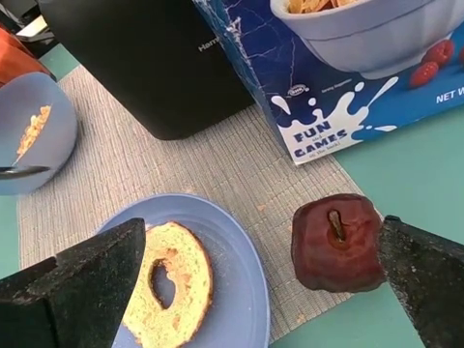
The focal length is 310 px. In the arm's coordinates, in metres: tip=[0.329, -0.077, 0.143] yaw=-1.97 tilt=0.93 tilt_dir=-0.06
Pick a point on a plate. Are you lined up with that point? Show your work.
Plate: at (242, 289)
Going straight down, the gripper lands at: (307, 272)
Offset right in the picture: about -0.060 m
Offset up in the picture: about 0.001 m
Picture right, in the arm's axes = (cos(yaw), sin(yaw)) = (cos(-1.97), sin(-1.97)) = (-0.389, -0.921)
Picture up, in the arm's axes = (-sin(yaw), cos(yaw)) = (0.921, -0.389)
Move = offset right * picture right + offset up * picture up = -0.060 * (-0.389, -0.921) + 0.001 * (0.921, -0.389) = (0.024, 0.055) m
New position = tip + move = (0.329, -0.077) + (0.024, 0.055) = (0.353, -0.022) m
Length of the move = sqrt(0.024^2 + 0.055^2) = 0.060 m
Lined up (within 0.02 m)? 0.060 >= 0.02, so no
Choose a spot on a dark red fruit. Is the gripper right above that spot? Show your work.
Dark red fruit: at (336, 245)
Going straight down, the gripper lands at: (307, 272)
Offset right in the picture: about 0.019 m
Offset up in the picture: about 0.012 m
Picture right, in the arm's axes = (cos(yaw), sin(yaw)) = (cos(-1.97), sin(-1.97)) = (-0.389, -0.921)
Picture up, in the arm's axes = (-sin(yaw), cos(yaw)) = (0.921, -0.389)
Move = offset right * picture right + offset up * picture up = 0.019 * (-0.389, -0.921) + 0.012 * (0.921, -0.389) = (0.004, -0.022) m
New position = tip + move = (0.329, -0.077) + (0.004, -0.022) = (0.333, -0.099) m
Length of the move = sqrt(0.004^2 + (-0.022)^2) = 0.022 m
Lined up (within 0.02 m)? 0.022 >= 0.02, so no
